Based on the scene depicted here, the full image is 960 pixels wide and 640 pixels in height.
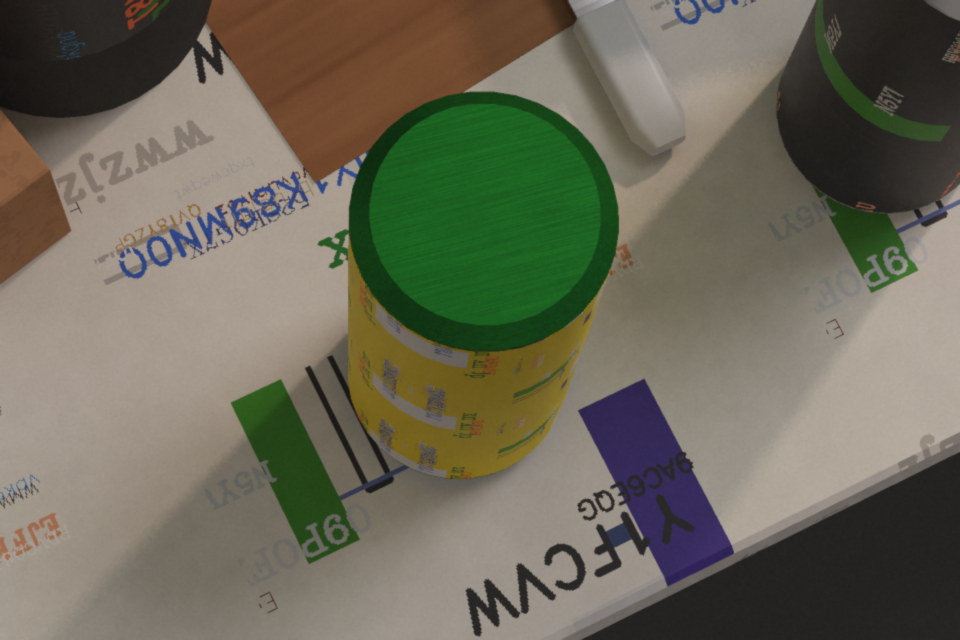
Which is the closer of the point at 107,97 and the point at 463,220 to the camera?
the point at 463,220

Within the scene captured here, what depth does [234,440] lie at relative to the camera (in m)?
0.629

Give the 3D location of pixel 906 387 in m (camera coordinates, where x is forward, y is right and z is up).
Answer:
(0.641, 0.105, -0.017)

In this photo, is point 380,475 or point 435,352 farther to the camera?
point 380,475

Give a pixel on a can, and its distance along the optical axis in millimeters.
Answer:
[473,279], 503 millimeters

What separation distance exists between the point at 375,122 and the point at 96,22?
0.086 m

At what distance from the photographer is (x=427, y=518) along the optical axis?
626 millimetres

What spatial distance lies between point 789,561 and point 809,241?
31.50 inches

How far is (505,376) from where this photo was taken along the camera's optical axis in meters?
0.526

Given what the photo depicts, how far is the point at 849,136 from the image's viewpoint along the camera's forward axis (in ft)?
1.994

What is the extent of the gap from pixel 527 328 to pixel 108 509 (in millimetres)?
161

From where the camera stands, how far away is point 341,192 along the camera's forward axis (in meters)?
0.646

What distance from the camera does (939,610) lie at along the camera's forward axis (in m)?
1.427

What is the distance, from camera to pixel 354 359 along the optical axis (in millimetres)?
583

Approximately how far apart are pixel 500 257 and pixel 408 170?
2.5cm

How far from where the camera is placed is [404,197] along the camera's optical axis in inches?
19.93

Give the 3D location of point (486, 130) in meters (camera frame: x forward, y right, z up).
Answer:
(0.511, 0.001, 0.037)

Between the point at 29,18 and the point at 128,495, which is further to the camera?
the point at 128,495
